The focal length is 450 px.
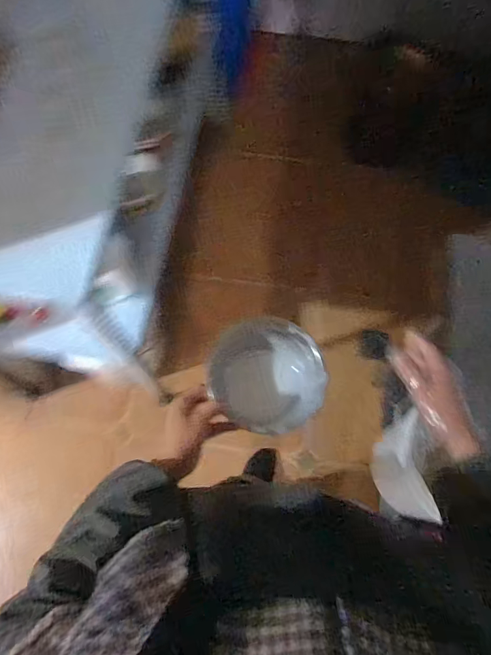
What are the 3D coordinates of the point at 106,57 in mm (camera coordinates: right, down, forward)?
(-335, -651, 1097)

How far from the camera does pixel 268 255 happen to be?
5.529 ft

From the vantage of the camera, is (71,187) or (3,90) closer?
(3,90)

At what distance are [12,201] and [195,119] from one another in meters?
0.676

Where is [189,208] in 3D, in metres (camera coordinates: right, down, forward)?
(-0.197, -0.416, 1.589)

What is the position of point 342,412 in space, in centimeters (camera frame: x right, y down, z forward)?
(34.7, 30.2, 162.8)

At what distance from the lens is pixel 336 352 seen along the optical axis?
1663 millimetres

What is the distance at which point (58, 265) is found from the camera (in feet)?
3.811

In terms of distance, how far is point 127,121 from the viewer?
1161 millimetres

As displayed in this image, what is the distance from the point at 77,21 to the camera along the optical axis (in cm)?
104.1

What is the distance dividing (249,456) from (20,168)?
3.411ft

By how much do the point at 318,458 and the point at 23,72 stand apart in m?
1.394

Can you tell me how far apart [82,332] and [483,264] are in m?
1.035

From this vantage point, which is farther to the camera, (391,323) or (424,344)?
(391,323)

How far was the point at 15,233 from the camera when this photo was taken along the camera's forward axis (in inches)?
42.31

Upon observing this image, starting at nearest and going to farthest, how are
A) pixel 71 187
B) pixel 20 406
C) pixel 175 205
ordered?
1. pixel 71 187
2. pixel 175 205
3. pixel 20 406

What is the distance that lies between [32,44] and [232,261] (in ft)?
2.888

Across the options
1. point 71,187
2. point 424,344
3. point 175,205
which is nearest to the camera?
point 424,344

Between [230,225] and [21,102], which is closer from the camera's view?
[21,102]

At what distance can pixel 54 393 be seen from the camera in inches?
59.84

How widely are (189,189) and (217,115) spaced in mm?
253

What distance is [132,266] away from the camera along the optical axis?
1.193m

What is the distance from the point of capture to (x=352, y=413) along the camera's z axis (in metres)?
1.628
